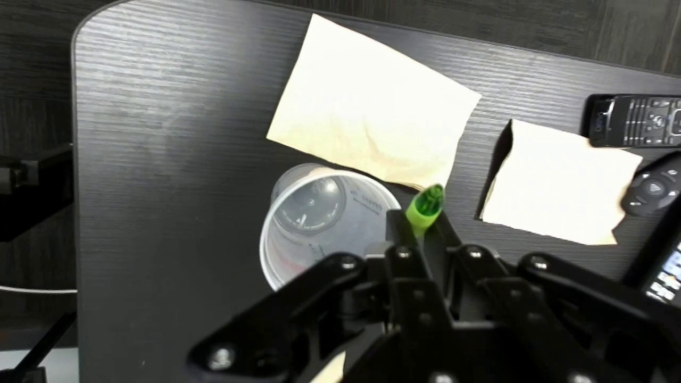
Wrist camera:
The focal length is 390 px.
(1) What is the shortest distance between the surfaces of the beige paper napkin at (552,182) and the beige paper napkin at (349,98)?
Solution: Around 4.3 cm.
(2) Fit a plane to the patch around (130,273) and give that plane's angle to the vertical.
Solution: Around 90°.
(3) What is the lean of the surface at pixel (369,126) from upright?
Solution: Around 88°.
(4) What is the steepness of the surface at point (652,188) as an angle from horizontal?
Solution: Around 20°.
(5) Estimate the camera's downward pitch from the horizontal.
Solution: Around 72°.
